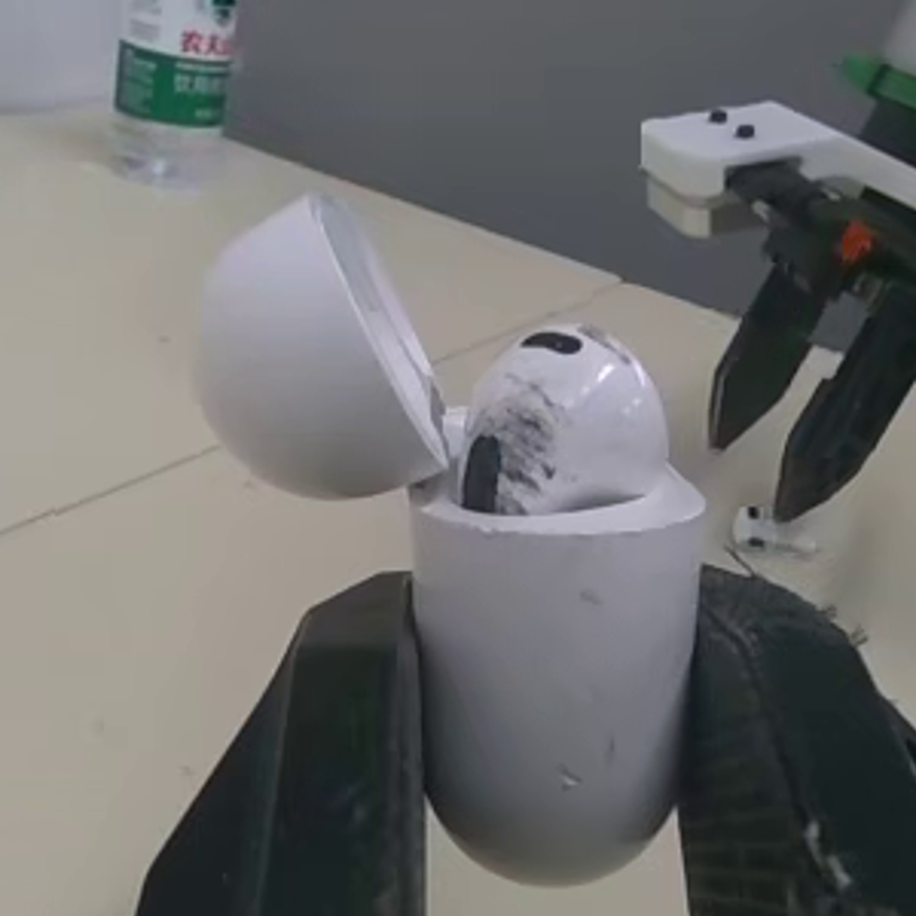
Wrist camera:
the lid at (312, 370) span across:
16 millimeters
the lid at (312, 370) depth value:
80 millimeters
